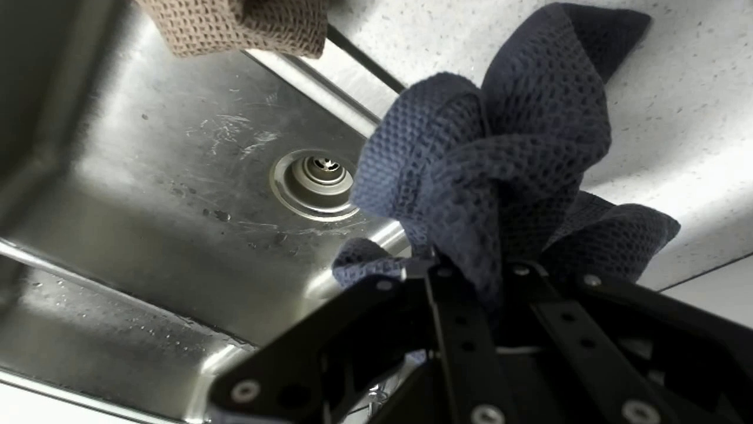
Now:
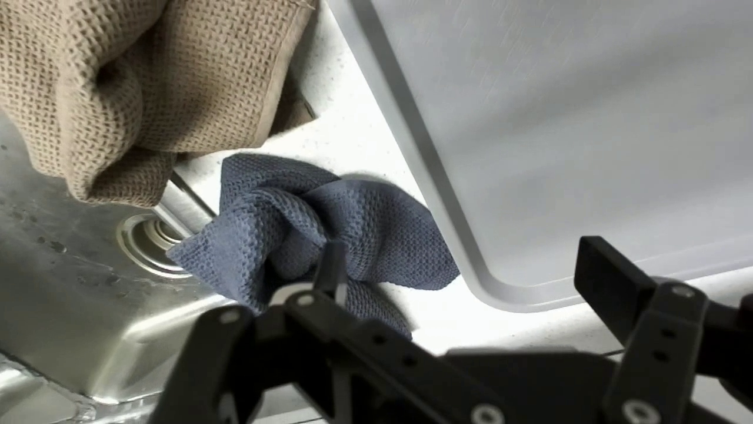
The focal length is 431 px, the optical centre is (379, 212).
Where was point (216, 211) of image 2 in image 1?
[392, 68]
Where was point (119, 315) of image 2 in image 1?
[294, 275]
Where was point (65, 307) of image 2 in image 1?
[245, 276]
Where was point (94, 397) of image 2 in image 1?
hidden
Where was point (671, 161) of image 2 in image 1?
out of view
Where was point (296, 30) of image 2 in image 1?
out of view
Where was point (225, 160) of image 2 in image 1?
out of view
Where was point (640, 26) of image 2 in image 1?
out of view
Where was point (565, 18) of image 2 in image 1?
out of view
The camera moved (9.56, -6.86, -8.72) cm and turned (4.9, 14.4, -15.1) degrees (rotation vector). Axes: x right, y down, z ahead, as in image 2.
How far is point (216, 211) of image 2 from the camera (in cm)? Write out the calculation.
Same point in image 1: (392, 68)
Lens distortion: small
Without the rotation = (392, 68) rotated by (-4.9, -14.4, 15.1) degrees = (317, 100)
Parallax in y = 100 - 211 = -111 px
Pixels from centre = 100 - 212 = -112 px
Depth = (focal length * move down - pixels from centre * move ahead) / parallax = (431 * (-6.86) - (-112) * (-8.72)) / (-111) = (-2956.66 - 976.64) / (-111) = -3933.3 / (-111) = 35.4 cm
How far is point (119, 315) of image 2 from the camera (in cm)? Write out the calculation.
Same point in image 1: (294, 275)
Lens distortion: small
Without the rotation = (294, 275) rotated by (-4.9, -14.4, 15.1) degrees = (151, 278)
Parallax in y = 278 - 315 = -37 px
Pixels from centre = 278 - 212 = 66 px
Depth = (focal length * move down - pixels from centre * move ahead) / parallax = (431 * (-6.86) - 66 * (-8.72)) / (-37) = (-2956.66 - (-575.52)) / (-37) = -2381.14 / (-37) = 64.4 cm
